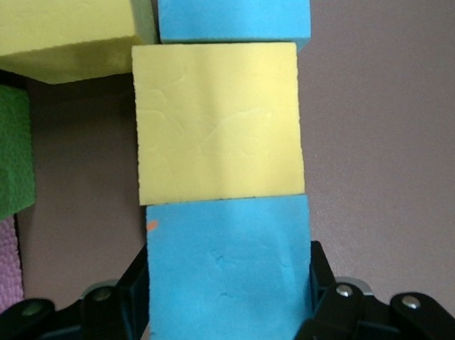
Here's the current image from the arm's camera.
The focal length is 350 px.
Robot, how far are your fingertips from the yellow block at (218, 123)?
7.0 centimetres
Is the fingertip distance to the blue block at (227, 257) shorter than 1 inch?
No
